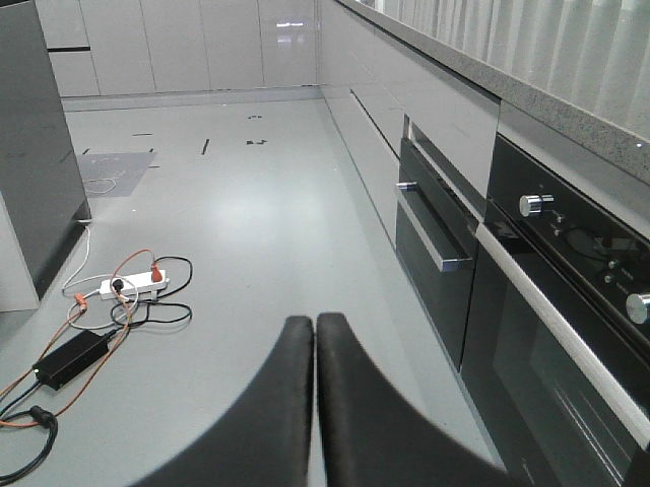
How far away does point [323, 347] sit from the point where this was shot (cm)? Its depth is about 9.8 cm.
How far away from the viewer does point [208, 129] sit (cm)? Somewhere near 332.8 cm.
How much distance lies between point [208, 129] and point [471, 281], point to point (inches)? approx 101.6 in
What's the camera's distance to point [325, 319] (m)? Roughly 0.116 m.
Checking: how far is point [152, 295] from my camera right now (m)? About 1.684 m from the camera.
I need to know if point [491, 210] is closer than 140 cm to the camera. yep
